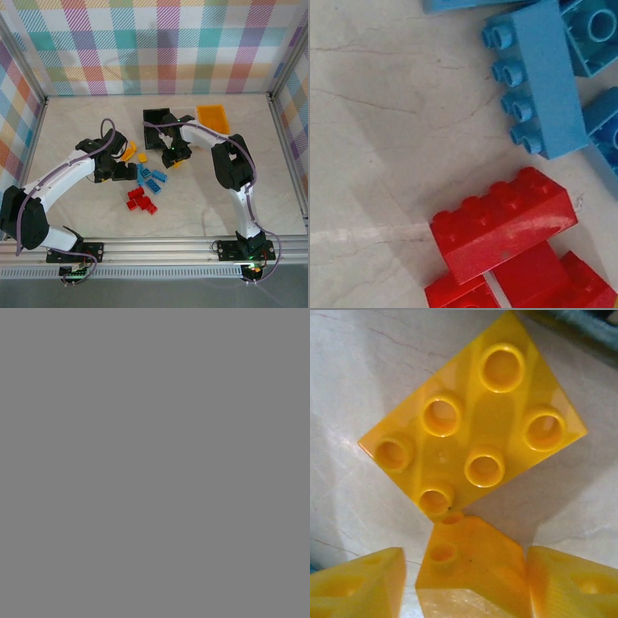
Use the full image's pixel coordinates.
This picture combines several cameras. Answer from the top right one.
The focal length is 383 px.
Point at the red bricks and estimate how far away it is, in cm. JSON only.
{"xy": [502, 224], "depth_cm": 17.0}
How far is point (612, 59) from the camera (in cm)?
16.3
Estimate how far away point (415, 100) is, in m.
0.179
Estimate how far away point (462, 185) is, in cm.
19.6
